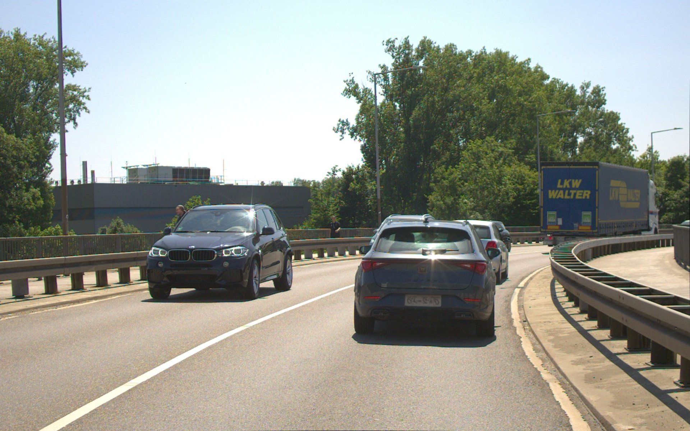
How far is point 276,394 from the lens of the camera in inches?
407

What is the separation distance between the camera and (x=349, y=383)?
11.1 meters

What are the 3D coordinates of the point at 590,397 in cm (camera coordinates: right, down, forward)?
(199, 149, 992)

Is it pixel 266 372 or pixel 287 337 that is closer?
pixel 266 372

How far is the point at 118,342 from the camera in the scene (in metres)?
14.4

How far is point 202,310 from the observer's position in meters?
19.8

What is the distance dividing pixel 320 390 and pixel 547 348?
4356 mm

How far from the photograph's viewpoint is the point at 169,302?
71.3 ft

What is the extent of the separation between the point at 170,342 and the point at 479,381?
4.56 metres

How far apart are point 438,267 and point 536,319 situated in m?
4.72

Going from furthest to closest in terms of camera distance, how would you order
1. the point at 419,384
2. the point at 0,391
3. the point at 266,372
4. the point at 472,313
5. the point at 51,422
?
1. the point at 472,313
2. the point at 266,372
3. the point at 419,384
4. the point at 0,391
5. the point at 51,422

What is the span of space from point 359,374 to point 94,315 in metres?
7.97

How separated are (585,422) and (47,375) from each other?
16.6ft

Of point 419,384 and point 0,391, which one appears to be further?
point 419,384

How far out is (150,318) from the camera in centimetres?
1831

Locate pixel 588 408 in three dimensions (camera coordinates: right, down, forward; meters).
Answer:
(1.90, 1.51, 9.50)

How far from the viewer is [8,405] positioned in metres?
9.60

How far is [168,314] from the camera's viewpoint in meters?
19.0

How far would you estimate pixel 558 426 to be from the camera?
8.82 metres

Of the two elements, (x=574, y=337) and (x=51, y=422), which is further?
(x=574, y=337)

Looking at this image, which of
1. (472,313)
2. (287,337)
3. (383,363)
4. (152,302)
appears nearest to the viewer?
(383,363)

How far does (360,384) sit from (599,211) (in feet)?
144

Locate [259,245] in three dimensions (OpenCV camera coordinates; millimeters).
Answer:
(-1524, 628, 22486)
